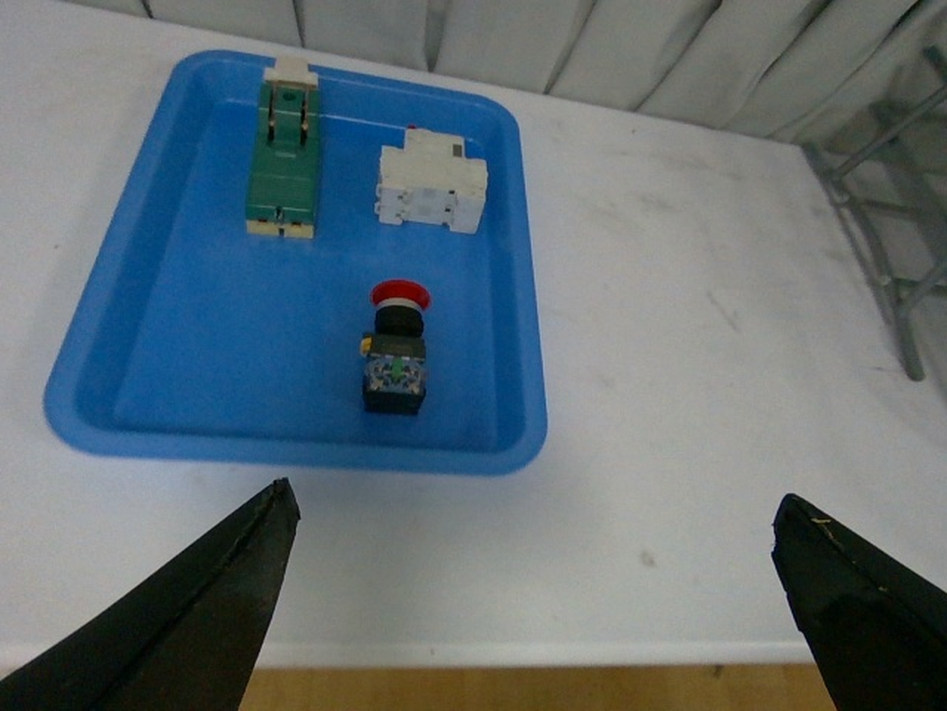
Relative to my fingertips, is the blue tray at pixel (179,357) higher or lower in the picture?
The blue tray at pixel (179,357) is higher in the picture.
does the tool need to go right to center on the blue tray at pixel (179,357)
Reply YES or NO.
NO
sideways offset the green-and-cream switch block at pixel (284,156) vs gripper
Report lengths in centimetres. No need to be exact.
Something like 14 cm to the left.
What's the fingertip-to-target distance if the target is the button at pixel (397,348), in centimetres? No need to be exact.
roughly 25 cm
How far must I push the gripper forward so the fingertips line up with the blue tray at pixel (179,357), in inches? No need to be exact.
Roughly 9 in.
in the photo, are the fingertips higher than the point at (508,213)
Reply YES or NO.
NO.
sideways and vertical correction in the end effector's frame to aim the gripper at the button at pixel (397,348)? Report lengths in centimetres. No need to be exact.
Move 5 cm to the left and 9 cm down.
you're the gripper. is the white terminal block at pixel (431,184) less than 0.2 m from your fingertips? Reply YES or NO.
NO
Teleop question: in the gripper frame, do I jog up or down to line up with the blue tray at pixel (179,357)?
It's down in the gripper's frame.
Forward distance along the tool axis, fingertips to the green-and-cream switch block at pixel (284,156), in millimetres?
339 mm from the fingertips.
